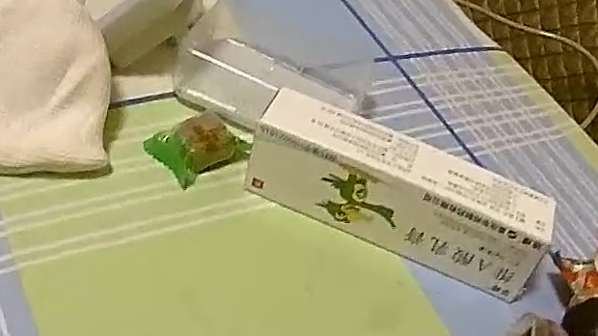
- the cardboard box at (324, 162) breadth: 1.8 inches
